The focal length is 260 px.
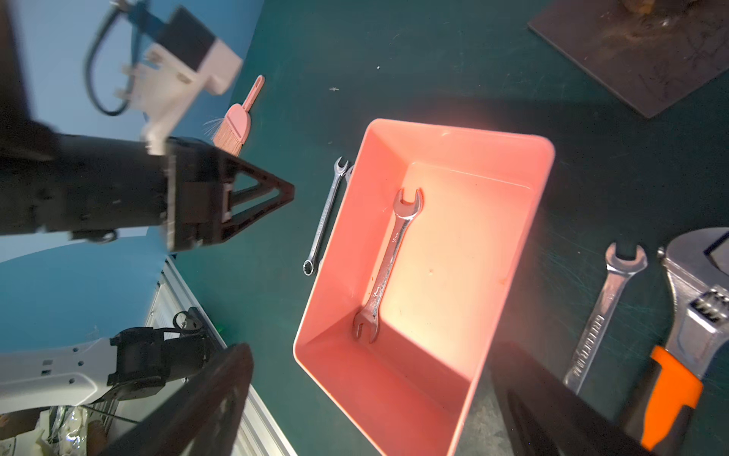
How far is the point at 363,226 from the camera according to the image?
0.283m

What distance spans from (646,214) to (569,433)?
0.708 feet

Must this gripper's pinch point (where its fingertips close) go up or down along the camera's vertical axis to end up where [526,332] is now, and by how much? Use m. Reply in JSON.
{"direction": "down", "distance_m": 0.039}

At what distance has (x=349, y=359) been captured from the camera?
27.3 cm

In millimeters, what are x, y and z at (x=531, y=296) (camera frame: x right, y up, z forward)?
(147, -61, 222)

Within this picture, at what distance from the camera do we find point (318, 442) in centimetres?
31.4

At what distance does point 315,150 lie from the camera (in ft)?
1.369

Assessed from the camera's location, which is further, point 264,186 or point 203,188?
point 264,186

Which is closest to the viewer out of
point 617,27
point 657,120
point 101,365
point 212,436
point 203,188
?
point 212,436

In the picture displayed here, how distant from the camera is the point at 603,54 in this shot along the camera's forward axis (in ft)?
0.740

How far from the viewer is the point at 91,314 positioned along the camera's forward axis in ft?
1.942

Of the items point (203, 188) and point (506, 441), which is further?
point (506, 441)

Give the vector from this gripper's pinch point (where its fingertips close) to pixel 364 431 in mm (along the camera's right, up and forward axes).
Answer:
(1, -102, 103)

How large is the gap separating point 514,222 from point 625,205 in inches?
3.00

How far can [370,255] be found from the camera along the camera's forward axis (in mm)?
305

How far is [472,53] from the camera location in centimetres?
29.7

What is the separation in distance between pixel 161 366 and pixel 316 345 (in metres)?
0.329

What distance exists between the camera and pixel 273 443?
0.351 meters

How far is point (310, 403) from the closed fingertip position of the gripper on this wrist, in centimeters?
29.9

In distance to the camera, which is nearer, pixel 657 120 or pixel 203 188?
pixel 203 188

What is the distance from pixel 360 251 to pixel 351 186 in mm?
75

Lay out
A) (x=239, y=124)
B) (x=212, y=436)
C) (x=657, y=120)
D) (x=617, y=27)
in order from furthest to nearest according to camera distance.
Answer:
(x=239, y=124)
(x=617, y=27)
(x=657, y=120)
(x=212, y=436)

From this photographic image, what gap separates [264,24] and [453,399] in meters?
0.768

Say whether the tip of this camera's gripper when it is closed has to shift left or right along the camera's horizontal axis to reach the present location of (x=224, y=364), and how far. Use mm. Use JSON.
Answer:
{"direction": "left", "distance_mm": 45}

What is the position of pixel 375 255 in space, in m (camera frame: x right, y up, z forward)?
(0.015, -0.039, 0.312)

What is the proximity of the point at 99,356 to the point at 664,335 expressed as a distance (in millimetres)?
616

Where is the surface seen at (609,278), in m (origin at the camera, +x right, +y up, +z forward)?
(0.189, -0.041, 0.196)
